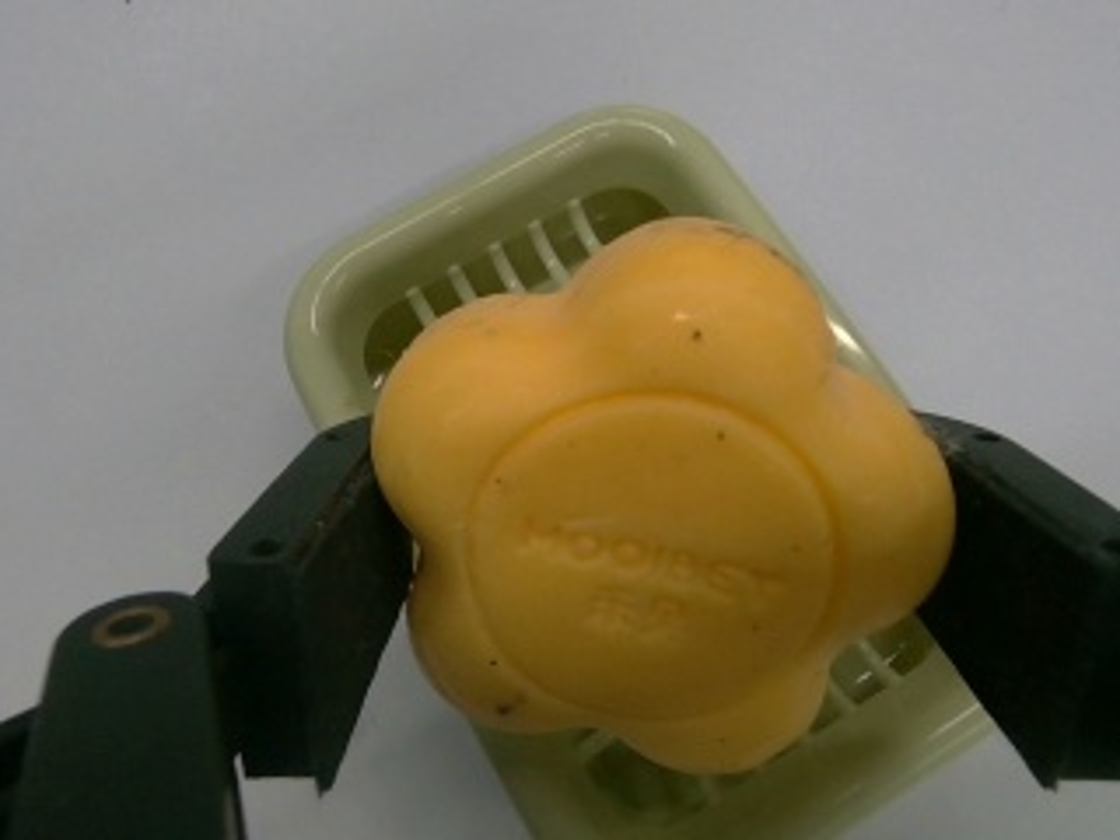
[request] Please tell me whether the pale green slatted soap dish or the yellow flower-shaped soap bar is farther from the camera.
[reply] In terms of distance to the camera, between the pale green slatted soap dish and the yellow flower-shaped soap bar the larger belongs to the pale green slatted soap dish.
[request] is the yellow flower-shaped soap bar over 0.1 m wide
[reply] nope
